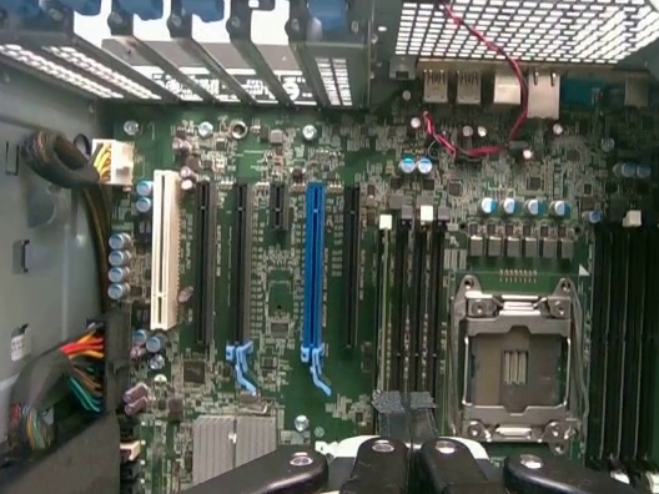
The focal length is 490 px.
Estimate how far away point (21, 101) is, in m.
0.214
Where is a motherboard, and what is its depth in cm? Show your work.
Pixel: (321, 273)
Edge pixels: (123, 304), (649, 270)
Size in pixels = √((649 - 123)² + (304 - 270)²) = 527 px
Physical size ≈ 30.2 cm
Distance from the camera = focal length · physical size / size in pixels = 490 · 30.2 / 527 = 28.1 cm
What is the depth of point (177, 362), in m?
0.279
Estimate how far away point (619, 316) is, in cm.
28.1
